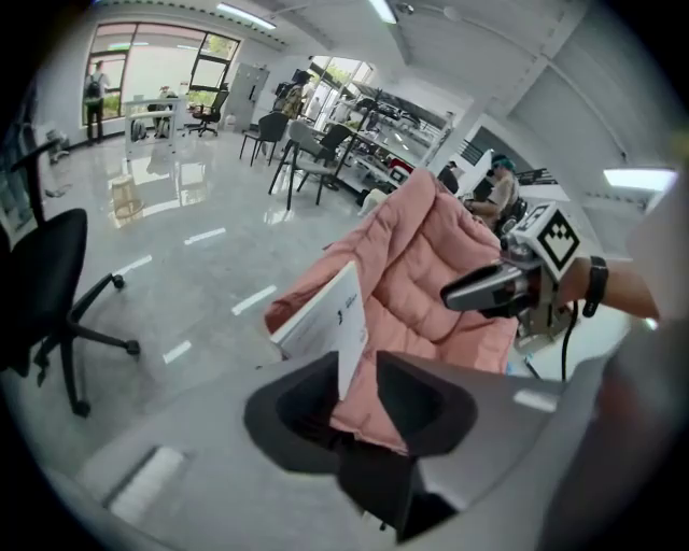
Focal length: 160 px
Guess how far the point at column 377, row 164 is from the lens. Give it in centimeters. around 243.6 cm
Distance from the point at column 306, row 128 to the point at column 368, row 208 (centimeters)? around 117.5 cm
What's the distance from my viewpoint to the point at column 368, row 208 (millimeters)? around 2028 mm
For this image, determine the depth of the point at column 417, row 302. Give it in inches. around 21.8 in
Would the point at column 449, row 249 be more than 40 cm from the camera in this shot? yes
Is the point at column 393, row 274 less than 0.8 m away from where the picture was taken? yes
